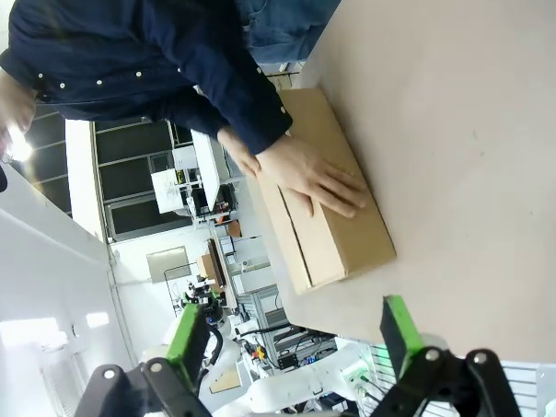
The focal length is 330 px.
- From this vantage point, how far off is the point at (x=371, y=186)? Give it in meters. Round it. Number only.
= 0.54
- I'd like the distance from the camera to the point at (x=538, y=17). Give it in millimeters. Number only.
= 207
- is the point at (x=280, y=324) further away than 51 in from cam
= Yes.
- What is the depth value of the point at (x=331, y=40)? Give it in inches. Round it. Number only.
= 21
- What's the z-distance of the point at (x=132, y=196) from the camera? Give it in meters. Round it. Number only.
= 4.63
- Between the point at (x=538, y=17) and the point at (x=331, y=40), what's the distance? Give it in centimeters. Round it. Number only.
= 39
